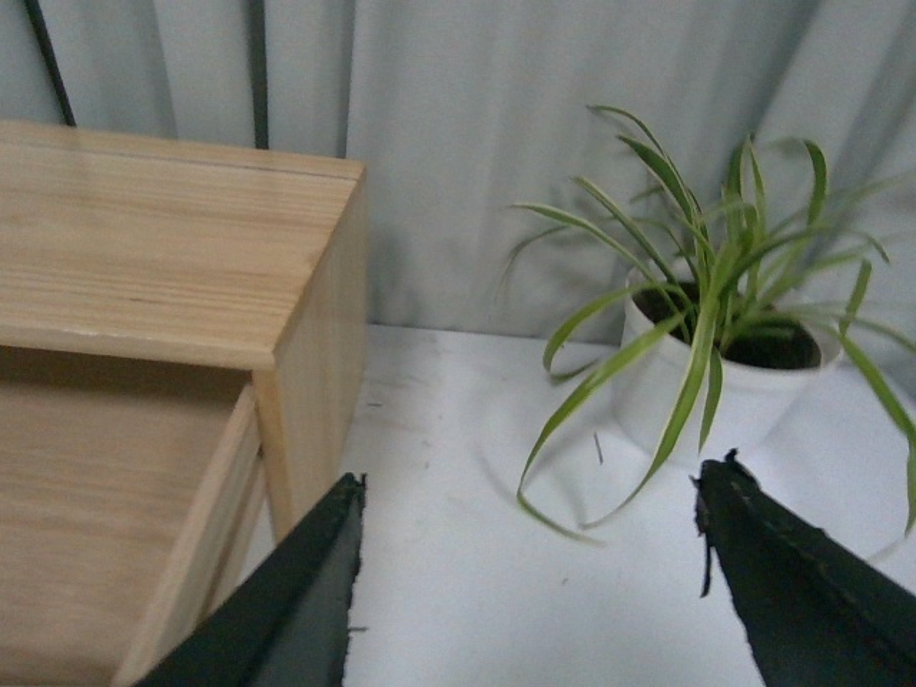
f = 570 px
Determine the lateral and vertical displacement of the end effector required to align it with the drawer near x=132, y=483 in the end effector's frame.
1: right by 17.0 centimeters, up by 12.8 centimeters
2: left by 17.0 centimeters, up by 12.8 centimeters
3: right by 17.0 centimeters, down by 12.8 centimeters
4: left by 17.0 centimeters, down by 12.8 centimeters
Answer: 4
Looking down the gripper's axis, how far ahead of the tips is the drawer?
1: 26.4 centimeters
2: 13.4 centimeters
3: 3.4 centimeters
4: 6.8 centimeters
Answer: 2
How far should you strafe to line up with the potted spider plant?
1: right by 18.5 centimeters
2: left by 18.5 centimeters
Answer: 1
